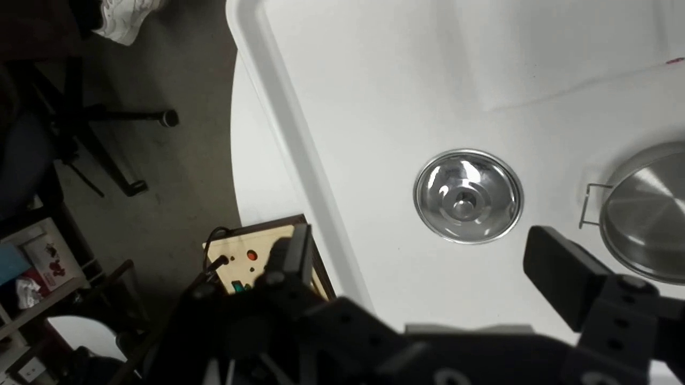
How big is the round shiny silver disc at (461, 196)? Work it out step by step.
Physical size ≈ 9.2 cm
Edges: (413, 196), (523, 196)
Apparent size = 523 − 413 = 110 px
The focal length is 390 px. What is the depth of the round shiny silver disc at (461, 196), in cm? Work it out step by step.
Distance from the camera = focal length × physical size ÷ apparent size = 390 × 9.2 ÷ 110 = 32.6 cm
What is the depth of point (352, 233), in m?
0.416
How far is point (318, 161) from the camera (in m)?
0.393
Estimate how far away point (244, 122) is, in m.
0.413
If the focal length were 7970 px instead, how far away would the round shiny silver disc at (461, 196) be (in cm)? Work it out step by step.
Distance from the camera = focal length × physical size ÷ apparent size = 7970 × 9.2 ÷ 110 = 666.6 cm
